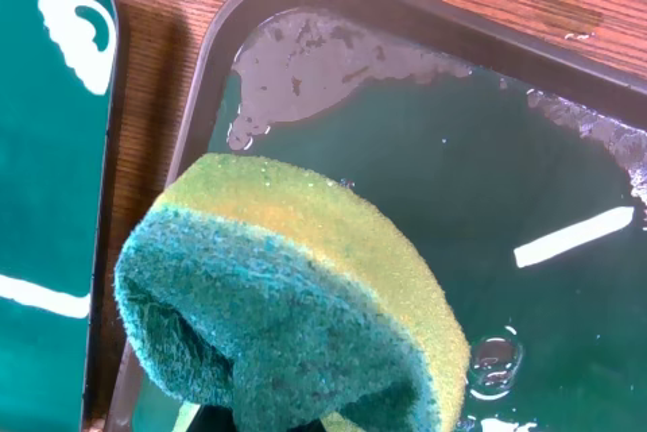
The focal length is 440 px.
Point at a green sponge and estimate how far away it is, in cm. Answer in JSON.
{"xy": [290, 323], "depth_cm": 7.0}
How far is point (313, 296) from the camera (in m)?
0.067
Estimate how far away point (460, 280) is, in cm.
22.7
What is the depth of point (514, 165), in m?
0.206
